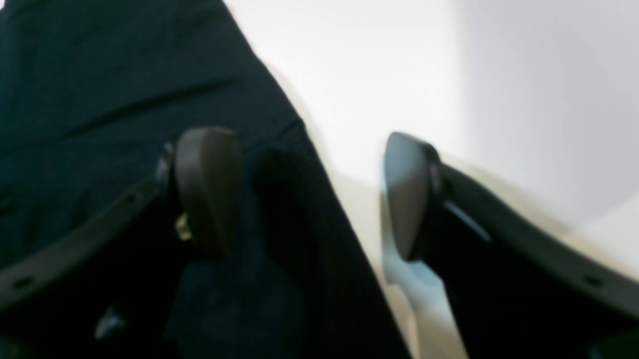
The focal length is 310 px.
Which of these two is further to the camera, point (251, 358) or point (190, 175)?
point (251, 358)

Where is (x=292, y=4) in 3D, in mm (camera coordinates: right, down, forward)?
(-12, -77, 133)

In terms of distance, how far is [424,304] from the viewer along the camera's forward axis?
10.7cm

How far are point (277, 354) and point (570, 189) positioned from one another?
111mm

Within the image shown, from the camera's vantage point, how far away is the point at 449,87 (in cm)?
11.6

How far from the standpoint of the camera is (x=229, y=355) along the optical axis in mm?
98

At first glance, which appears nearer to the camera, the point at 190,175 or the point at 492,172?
the point at 190,175

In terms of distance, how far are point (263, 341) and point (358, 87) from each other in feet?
0.321

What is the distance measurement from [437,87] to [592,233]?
71mm

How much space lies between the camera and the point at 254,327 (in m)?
0.098

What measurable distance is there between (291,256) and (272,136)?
43 mm

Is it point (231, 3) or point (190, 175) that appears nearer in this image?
point (190, 175)

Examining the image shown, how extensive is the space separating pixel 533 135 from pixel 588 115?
1.9 centimetres

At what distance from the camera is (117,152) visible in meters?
0.123

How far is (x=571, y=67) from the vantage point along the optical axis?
0.360 feet

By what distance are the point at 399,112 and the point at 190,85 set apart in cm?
8.3

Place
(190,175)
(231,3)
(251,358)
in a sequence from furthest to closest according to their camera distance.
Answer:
(231,3) > (251,358) > (190,175)

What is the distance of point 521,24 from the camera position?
115mm

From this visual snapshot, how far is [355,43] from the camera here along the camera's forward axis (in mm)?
125

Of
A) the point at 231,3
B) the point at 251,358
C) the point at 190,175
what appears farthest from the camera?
the point at 231,3

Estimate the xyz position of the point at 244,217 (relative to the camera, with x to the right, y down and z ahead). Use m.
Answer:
(-0.026, 0.013, 0.106)

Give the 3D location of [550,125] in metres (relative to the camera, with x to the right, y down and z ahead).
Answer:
(0.081, -0.019, 0.108)

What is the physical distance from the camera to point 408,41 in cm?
12.2
